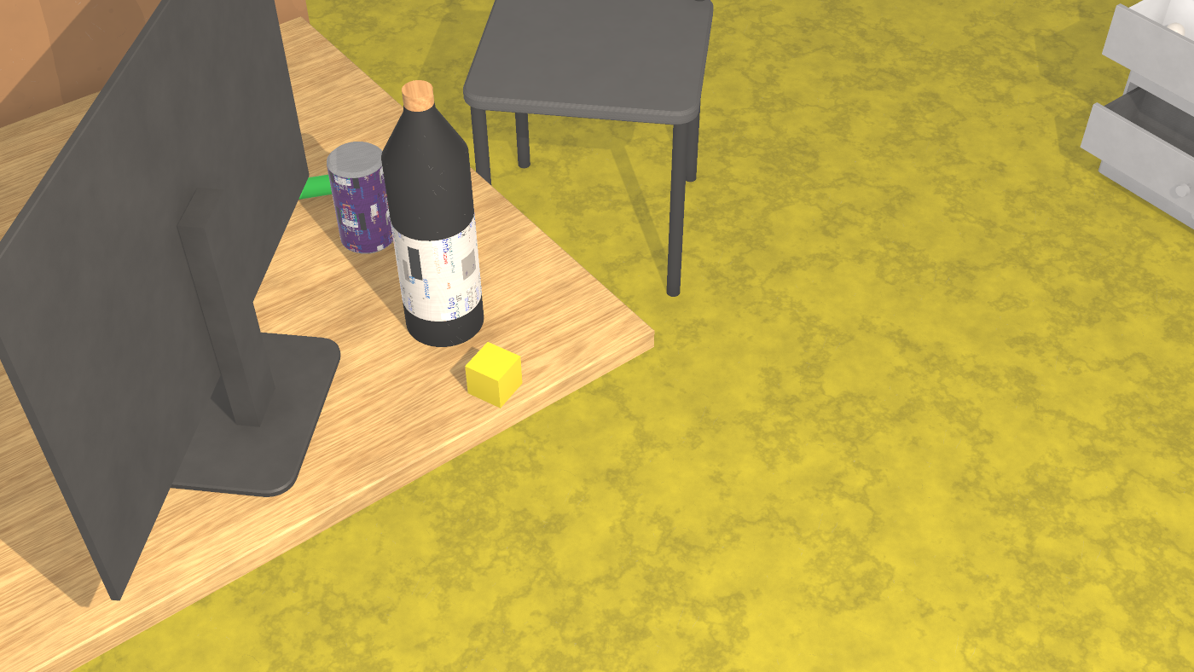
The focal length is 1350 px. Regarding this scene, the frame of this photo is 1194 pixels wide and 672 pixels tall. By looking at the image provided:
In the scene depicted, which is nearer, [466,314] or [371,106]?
[466,314]

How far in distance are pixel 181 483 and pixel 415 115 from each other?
1.428 feet

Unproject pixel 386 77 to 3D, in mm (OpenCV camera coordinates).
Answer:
(-520, -640, 3327)

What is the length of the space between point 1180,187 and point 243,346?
6.772 feet

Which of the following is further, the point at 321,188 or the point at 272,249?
the point at 321,188

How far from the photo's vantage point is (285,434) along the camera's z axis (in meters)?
1.387

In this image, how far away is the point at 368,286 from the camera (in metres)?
1.559

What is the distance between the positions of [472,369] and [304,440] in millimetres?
186

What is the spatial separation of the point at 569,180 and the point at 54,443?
2091mm

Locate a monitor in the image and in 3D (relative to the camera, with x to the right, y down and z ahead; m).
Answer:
(165, 283), at (-0.383, -0.047, 1.195)

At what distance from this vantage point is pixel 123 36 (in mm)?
1816

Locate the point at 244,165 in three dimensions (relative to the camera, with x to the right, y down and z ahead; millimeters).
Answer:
(-357, -173, 1361)

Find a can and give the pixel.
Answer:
(360, 197)

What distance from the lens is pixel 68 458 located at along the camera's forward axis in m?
1.042

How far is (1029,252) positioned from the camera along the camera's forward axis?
2.850 metres

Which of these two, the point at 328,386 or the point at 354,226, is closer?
the point at 328,386

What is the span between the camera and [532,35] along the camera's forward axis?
103.02 inches

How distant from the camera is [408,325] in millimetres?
1493

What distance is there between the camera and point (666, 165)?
10.073 feet
